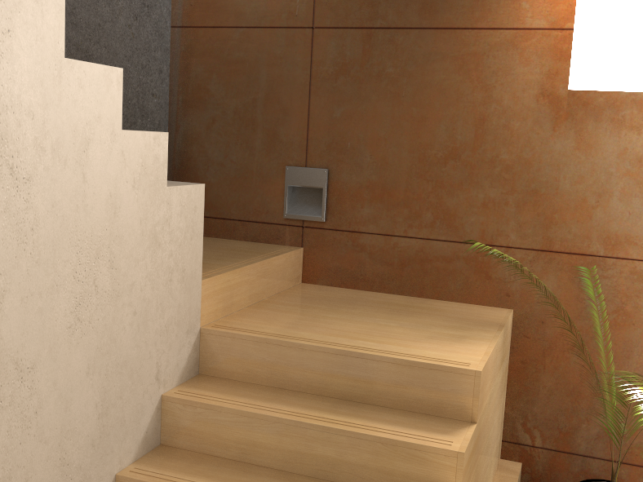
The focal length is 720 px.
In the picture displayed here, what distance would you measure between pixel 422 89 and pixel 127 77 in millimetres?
1399

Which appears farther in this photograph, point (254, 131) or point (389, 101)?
point (254, 131)

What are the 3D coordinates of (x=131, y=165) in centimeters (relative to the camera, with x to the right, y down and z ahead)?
(-58, -23, 223)

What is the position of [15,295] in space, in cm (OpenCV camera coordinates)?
(-76, 14, 184)

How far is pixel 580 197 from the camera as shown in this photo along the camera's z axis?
124 inches

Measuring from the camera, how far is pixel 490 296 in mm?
3329

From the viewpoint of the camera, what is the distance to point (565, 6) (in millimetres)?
3072

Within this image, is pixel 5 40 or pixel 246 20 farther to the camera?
pixel 246 20

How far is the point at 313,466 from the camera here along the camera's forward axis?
2349mm

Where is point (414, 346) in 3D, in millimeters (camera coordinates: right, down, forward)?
(340, 382, 2625)

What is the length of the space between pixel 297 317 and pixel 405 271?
28.7 inches

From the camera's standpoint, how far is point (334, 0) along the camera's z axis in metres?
3.43

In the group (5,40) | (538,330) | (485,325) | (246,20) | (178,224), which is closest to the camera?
(5,40)

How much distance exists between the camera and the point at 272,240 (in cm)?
369

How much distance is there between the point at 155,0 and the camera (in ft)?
11.8

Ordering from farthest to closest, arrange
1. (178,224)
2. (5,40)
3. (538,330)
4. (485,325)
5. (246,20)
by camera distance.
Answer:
(246,20)
(538,330)
(485,325)
(178,224)
(5,40)

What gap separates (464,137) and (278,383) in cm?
144

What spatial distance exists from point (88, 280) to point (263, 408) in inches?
29.1

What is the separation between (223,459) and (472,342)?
39.3 inches

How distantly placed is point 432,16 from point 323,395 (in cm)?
179

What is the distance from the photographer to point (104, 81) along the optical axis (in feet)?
6.79

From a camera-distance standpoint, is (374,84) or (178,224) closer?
(178,224)

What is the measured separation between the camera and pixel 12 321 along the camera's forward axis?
184cm
